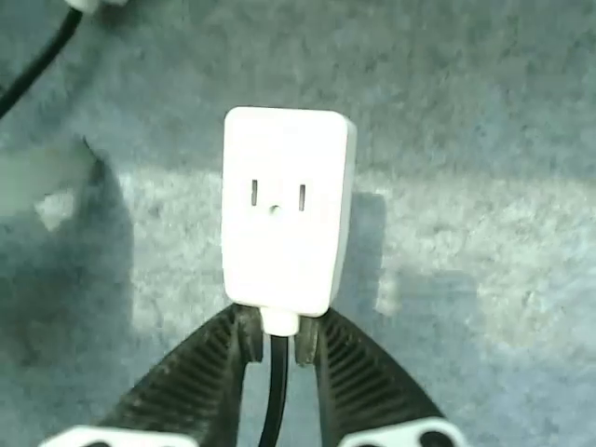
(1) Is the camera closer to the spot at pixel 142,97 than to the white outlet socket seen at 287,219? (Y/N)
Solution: N
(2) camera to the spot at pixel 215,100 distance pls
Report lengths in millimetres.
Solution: 176mm
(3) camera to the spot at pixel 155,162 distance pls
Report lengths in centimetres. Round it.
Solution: 18cm
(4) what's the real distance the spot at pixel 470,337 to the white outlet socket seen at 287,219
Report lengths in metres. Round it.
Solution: 0.14m
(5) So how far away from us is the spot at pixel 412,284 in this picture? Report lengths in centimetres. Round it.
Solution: 19cm
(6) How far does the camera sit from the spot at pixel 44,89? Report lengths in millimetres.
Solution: 177mm
